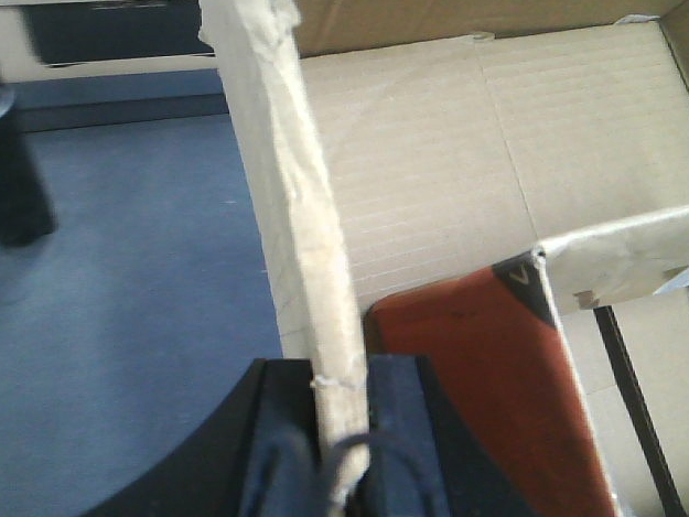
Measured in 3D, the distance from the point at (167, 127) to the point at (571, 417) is 0.68 metres.
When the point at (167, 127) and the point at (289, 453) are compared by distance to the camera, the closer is the point at (289, 453).
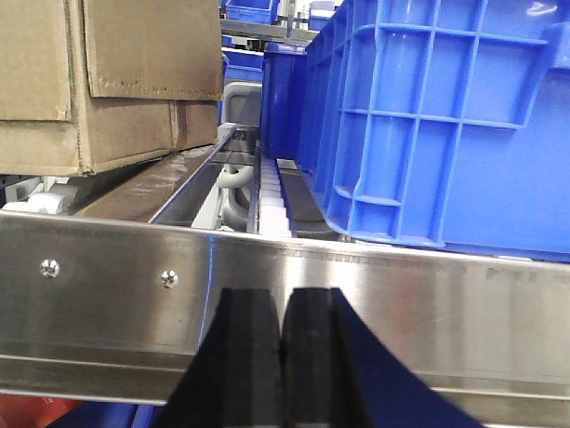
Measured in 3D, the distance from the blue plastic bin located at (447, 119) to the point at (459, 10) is 0.06 metres.
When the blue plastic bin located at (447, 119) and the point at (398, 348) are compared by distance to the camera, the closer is the point at (398, 348).
